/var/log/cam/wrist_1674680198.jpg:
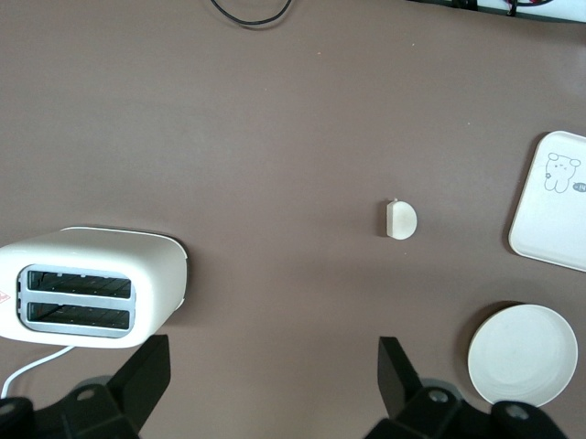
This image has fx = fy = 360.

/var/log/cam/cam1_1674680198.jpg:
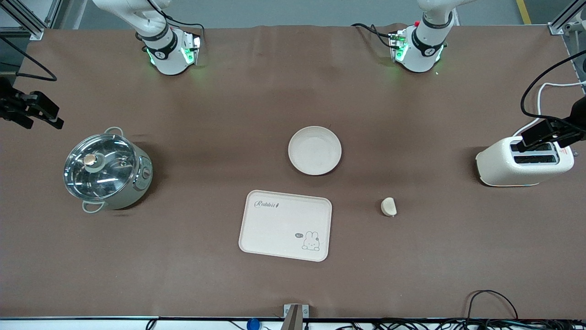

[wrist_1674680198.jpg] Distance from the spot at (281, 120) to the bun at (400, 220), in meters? 0.254 meters
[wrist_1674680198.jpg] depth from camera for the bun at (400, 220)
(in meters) 0.574 meters
